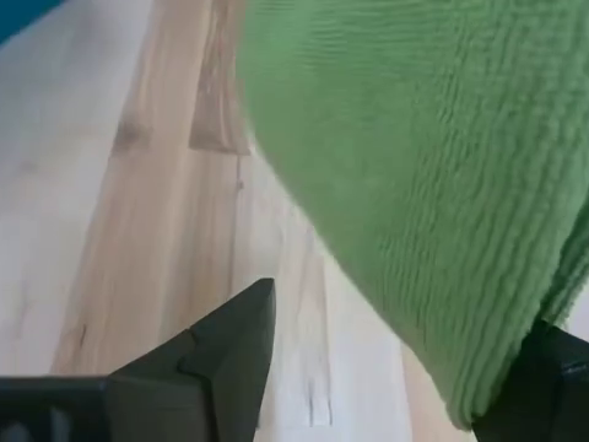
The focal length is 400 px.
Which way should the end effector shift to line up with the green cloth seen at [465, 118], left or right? right
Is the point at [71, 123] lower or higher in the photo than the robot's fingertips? higher
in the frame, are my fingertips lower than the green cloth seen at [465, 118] yes
